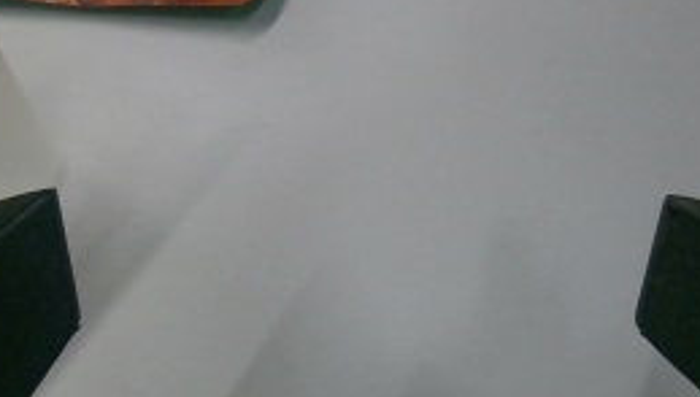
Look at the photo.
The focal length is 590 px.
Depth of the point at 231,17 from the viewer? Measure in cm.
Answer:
Approx. 20.9 cm
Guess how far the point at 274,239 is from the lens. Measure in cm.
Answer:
Approx. 15.4 cm
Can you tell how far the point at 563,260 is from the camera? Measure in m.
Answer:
Approx. 0.146 m
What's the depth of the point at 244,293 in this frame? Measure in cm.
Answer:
Approx. 14.5 cm
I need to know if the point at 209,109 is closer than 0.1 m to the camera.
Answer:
No
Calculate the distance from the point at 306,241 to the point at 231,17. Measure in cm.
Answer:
Approx. 9.9 cm
